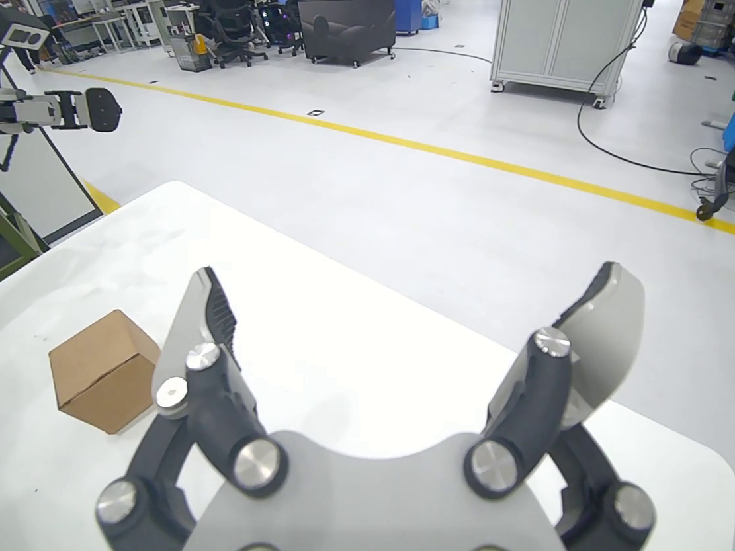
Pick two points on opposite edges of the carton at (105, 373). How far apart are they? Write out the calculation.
Physical size ~ 11.2 cm
Edge pixels: (78, 332), (136, 418)
Size in the image = sqrt((136 - 78)**2 + (418 - 332)**2) = 104 px
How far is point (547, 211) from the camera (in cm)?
151.8
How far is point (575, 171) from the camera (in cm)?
176.7
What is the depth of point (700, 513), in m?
0.24
